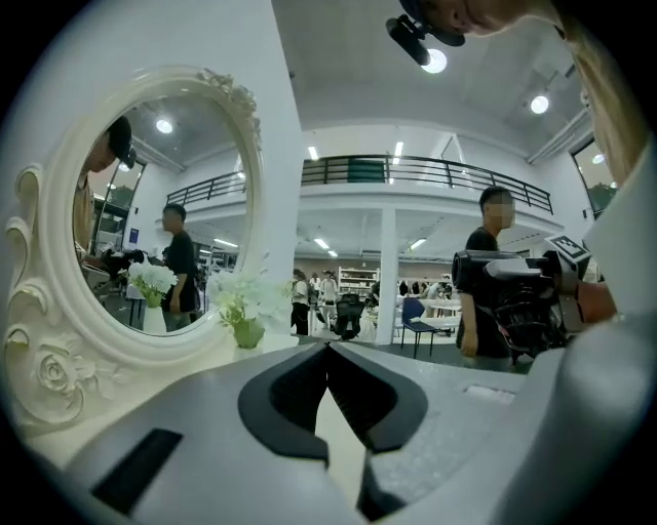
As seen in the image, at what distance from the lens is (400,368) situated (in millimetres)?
64

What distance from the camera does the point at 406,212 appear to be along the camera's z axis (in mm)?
2703

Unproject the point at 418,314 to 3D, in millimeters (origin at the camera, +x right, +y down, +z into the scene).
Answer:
(1542, 854, 2310)

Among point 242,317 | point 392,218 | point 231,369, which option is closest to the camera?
point 231,369

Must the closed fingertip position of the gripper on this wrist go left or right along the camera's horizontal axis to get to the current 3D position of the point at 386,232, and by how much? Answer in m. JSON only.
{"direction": "right", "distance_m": 1.038}

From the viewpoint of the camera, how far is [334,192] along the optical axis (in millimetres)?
2749

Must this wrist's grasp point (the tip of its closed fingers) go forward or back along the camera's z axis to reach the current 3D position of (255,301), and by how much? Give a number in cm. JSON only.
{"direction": "forward", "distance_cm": 7.4}

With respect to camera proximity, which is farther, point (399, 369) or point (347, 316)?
point (347, 316)

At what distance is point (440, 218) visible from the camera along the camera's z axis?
2738 mm

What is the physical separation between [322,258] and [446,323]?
399.8cm

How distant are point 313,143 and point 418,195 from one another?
10.282ft

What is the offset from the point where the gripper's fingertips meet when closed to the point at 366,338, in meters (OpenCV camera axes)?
(0.771, 1.398, 2.643)

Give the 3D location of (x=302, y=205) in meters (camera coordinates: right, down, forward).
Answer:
(-0.478, -1.154, 2.936)

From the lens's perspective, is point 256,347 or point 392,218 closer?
point 256,347

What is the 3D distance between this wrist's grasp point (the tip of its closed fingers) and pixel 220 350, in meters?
0.394

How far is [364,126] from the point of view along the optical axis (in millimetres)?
3150

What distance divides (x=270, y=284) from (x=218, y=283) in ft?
0.243

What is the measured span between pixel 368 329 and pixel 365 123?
491.3cm

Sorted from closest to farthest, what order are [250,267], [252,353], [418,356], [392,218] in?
1. [252,353]
2. [250,267]
3. [418,356]
4. [392,218]

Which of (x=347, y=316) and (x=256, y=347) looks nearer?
(x=256, y=347)

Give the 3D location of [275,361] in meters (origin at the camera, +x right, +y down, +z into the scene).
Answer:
(-0.028, 0.054, 0.074)

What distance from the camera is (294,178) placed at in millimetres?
829

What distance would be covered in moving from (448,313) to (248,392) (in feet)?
16.023

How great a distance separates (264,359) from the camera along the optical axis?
0.075 m

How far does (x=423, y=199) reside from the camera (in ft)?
8.190

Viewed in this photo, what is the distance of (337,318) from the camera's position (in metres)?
2.656

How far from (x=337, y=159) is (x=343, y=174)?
467 mm
